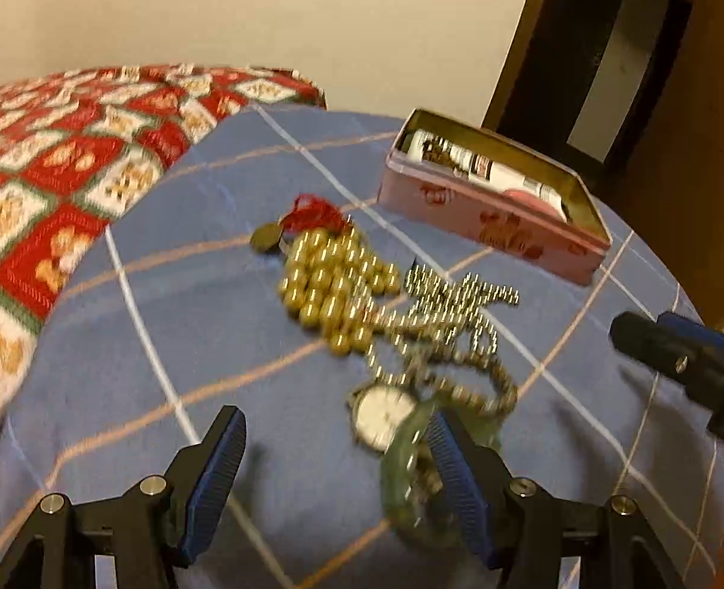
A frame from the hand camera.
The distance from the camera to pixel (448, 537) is 116 mm.
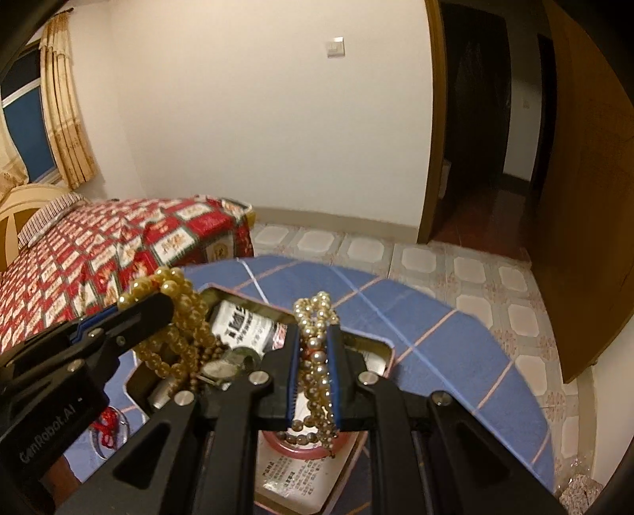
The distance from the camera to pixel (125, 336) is 81 mm.
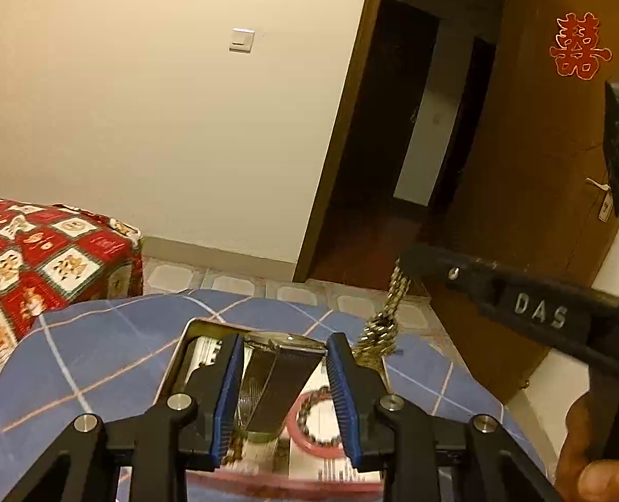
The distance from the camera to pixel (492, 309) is 83 mm.
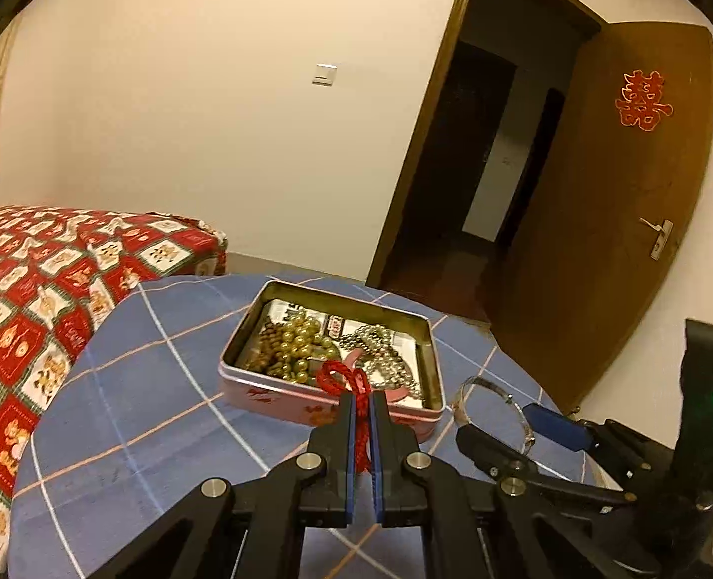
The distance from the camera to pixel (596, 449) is 125 mm.
